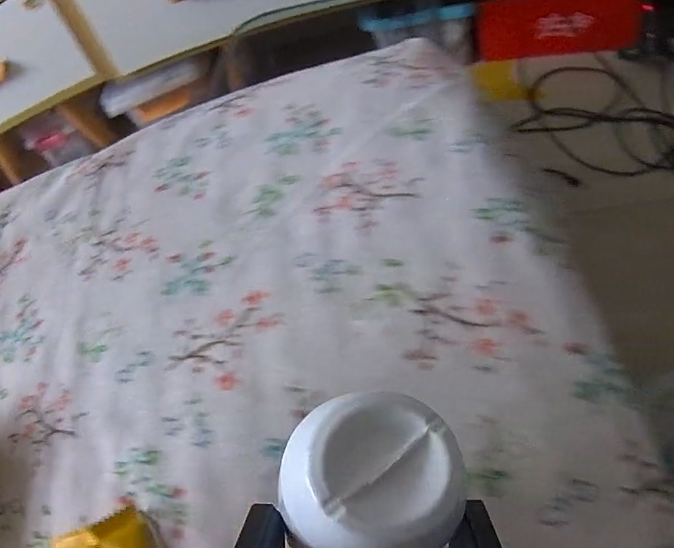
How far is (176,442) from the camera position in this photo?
0.704 feet

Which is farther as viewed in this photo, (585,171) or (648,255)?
(585,171)

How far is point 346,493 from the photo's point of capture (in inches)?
3.51

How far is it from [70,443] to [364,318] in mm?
157

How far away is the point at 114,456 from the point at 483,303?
0.178m

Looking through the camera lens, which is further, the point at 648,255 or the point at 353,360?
the point at 648,255

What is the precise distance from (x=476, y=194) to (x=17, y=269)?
300 millimetres

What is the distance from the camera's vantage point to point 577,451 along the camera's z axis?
0.169 m

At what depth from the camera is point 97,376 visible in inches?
9.82

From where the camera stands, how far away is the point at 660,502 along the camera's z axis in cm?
14.9

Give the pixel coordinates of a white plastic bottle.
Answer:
[372,474]

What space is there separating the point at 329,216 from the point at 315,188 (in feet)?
0.076

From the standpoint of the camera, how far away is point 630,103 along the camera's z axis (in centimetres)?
68.0

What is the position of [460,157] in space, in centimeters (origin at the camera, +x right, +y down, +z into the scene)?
(6.3, -6.3, 27.0)

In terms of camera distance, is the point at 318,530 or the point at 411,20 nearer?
the point at 318,530

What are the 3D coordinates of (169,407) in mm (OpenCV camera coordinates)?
(-77, 58, 227)

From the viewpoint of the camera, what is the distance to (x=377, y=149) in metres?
0.289

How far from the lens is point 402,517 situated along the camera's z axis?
0.286ft
